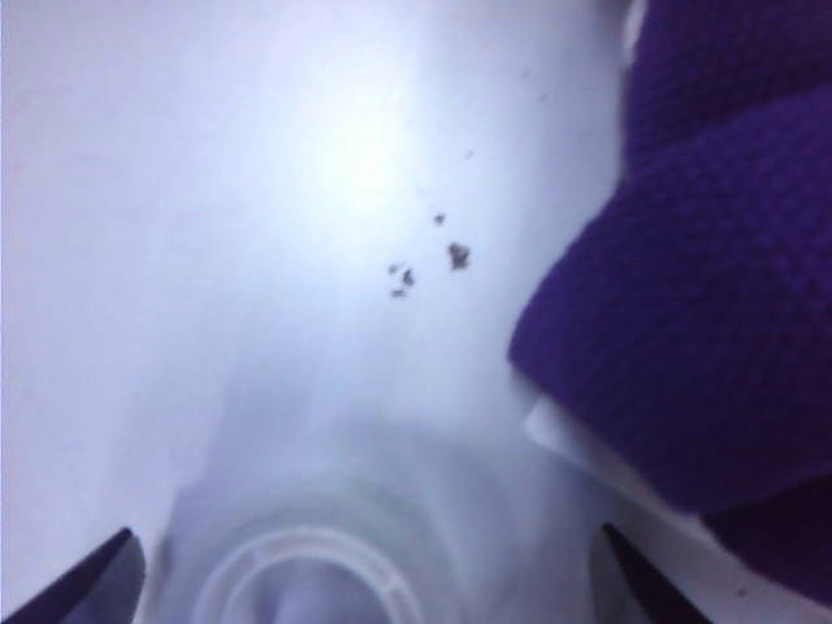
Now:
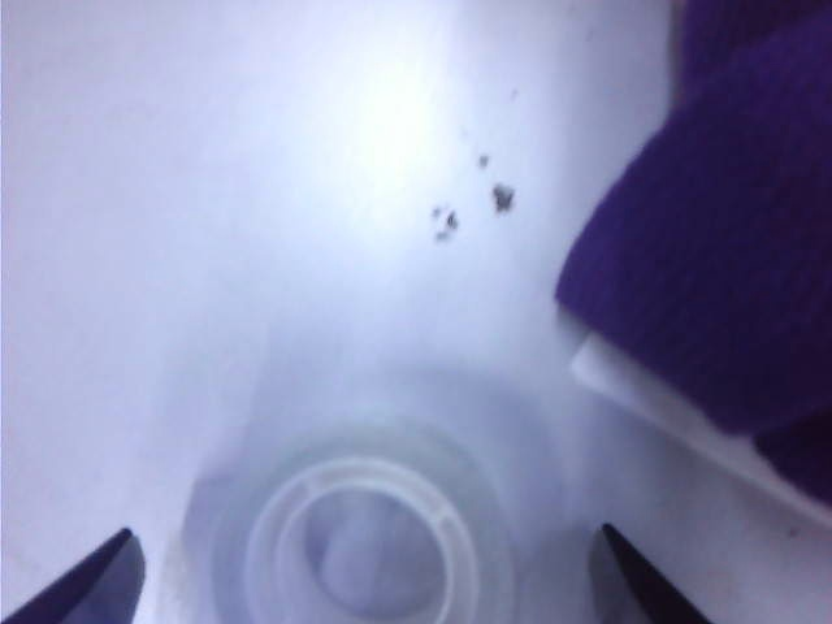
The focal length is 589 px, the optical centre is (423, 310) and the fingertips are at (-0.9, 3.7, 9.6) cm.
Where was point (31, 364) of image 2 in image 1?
out of view
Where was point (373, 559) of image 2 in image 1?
[323, 619]
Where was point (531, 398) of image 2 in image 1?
[484, 457]
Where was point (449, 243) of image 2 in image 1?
[405, 300]
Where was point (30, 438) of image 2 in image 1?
out of view
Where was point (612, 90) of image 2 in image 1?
[564, 156]
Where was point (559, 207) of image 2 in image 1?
[512, 268]
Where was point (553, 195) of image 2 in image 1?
[506, 255]
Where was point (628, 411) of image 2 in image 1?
[580, 470]
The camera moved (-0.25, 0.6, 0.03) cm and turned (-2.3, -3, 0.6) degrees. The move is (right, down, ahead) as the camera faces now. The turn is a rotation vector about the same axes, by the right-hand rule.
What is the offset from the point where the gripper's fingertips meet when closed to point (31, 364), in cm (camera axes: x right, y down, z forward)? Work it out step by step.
In image 1: out of view, so can't triangulate
Depth by eye ≈ 11.6 cm
Right of the camera = (x − centre x) × depth / focal length = (31 − 423) × 11.6 / 589 = -7.7 cm
Down from the camera = (y − centre y) × depth / focal length = (364 − 310) × 11.6 / 589 = 1.1 cm
From the fingertips = (right, down, depth) − fingertips = (-7.7, 1.1, 11.6) − (-0.9, 3.7, 9.6) = (-6.8, -2.6, 2.0) cm
Between the fingers? no
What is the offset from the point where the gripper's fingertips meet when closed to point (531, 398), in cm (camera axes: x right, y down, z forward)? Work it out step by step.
In image 1: (484, 457)
Lens distortion: small
Corrected for the turn = (484, 457) rotated by (2.3, 3, -0.6) degrees = (516, 432)
Disparity in y = 432 − 398 = 34 px
Pixels from centre = 432 − 310 = 122 px
Depth = (focal length × move down − pixels from centre × move ahead) / disparity = (589 × 0.6 − 122 × 0.03) / 34 = (353.4 − 3.66) / 34 = 349.74 / 34 = 10.3 cm
Right of the camera = (x − centre x) × depth / focal length = (531 − 423) × 10.3 / 589 = 1.9 cm
Down from the camera = (y − centre y) × depth / focal length = (398 − 310) × 10.3 / 589 = 1.5 cm
From the fingertips = (right, down, depth) − fingertips = (1.9, 1.5, 10.3) − (-0.9, 3.7, 9.6) = (2.8, -2.2, 0.7) cm
Between the fingers? no
